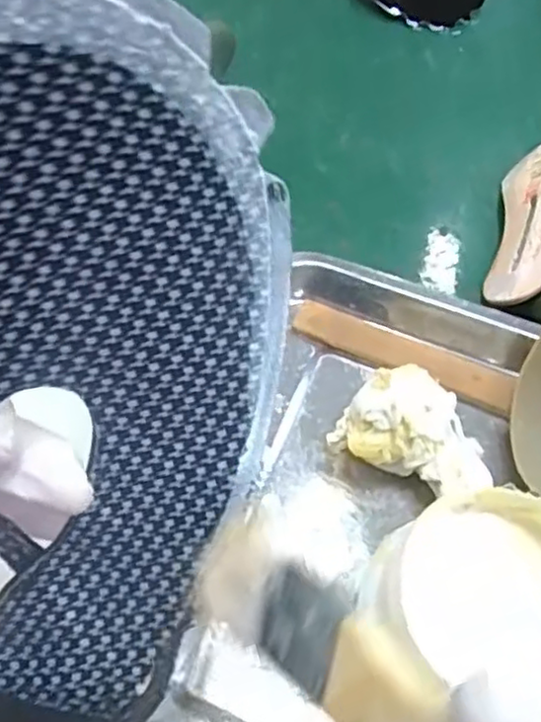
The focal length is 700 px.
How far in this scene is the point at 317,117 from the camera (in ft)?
1.874

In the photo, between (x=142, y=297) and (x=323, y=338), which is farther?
(x=323, y=338)

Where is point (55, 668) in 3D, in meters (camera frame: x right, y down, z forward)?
(-0.060, 0.085, 0.205)

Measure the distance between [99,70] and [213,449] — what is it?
4.06 inches

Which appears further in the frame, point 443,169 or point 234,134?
point 443,169

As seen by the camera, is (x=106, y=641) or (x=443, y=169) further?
(x=443, y=169)

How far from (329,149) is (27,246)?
44.6 cm

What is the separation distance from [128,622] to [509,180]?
0.457m

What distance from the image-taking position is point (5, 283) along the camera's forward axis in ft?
0.485

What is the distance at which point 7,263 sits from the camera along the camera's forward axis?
0.475 feet

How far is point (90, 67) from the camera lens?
5.00 inches

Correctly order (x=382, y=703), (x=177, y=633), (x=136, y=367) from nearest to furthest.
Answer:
(x=382, y=703), (x=136, y=367), (x=177, y=633)

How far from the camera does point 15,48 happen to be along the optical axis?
0.391ft

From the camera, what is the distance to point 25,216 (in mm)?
140

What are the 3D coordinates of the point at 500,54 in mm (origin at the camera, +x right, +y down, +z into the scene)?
(221, -294, 650)

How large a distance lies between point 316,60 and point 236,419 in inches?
19.94

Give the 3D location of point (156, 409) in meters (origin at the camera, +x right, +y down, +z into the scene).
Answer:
(-0.029, 0.012, 0.183)

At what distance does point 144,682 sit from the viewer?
0.197m

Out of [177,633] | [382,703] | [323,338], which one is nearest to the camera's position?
[382,703]

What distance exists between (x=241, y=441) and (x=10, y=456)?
0.059 meters

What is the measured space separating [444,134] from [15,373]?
1.654 feet

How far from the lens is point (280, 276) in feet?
0.572

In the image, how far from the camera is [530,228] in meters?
0.486
